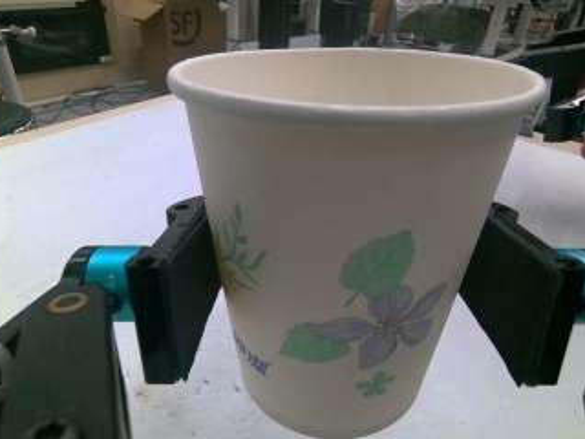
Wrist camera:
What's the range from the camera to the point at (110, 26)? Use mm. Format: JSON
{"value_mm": 2497}
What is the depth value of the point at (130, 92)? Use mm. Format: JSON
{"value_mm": 2547}
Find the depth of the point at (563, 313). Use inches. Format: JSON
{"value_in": 2.7}
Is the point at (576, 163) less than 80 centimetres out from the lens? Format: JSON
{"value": true}
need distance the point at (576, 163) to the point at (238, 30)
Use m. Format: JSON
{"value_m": 2.058}
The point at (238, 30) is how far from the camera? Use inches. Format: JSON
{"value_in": 84.5}
